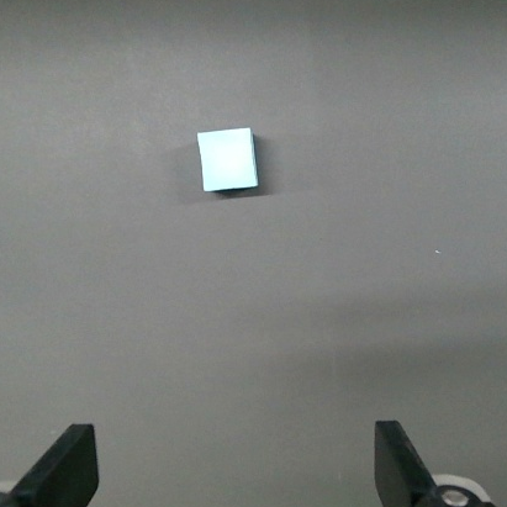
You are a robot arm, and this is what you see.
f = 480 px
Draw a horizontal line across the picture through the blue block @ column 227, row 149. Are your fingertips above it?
No.
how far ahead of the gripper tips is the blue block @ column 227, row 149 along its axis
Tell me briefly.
Approximately 36.7 centimeters.
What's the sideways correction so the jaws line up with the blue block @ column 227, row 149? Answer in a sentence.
It's 3.4 centimeters left.
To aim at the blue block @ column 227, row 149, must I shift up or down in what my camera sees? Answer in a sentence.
Shift up, then it points at the blue block @ column 227, row 149.
